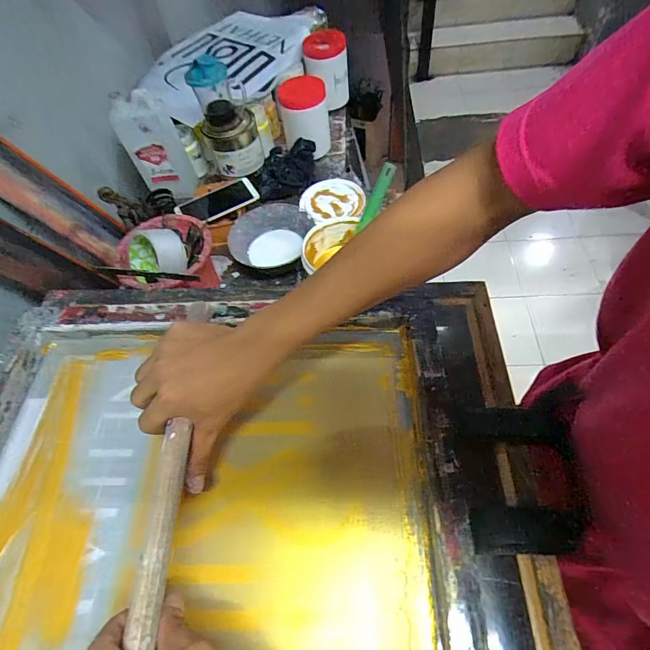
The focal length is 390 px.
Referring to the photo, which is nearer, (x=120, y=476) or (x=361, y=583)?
(x=361, y=583)

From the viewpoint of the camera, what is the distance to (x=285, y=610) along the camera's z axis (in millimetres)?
332

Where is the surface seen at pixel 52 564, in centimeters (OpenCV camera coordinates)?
(-25.1, 22.1, 35.8)

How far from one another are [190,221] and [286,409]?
391mm

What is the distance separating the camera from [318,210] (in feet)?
2.521

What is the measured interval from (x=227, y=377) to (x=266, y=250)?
48.3 cm

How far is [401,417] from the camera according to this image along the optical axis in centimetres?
41.3

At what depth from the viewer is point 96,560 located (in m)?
0.358

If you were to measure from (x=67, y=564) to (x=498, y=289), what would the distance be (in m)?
1.634

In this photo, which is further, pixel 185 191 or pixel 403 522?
pixel 185 191

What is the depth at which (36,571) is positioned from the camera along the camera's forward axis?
14.01 inches

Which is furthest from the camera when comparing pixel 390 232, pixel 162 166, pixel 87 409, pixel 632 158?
pixel 162 166

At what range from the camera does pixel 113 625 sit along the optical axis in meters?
0.251

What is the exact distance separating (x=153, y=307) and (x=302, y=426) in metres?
0.236

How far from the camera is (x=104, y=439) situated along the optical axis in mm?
424

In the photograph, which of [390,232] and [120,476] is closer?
[390,232]

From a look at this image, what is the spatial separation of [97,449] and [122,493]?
0.198 feet

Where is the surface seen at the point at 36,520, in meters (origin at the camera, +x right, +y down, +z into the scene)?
(-0.285, 0.193, 0.382)

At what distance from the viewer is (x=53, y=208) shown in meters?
0.629

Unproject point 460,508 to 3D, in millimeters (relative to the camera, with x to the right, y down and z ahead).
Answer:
(117, 159, 336)

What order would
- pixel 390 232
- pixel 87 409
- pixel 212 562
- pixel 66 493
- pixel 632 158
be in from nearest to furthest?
pixel 632 158 < pixel 390 232 < pixel 212 562 < pixel 66 493 < pixel 87 409

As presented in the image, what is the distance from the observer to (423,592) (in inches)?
12.81

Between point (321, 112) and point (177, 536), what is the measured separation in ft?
3.243
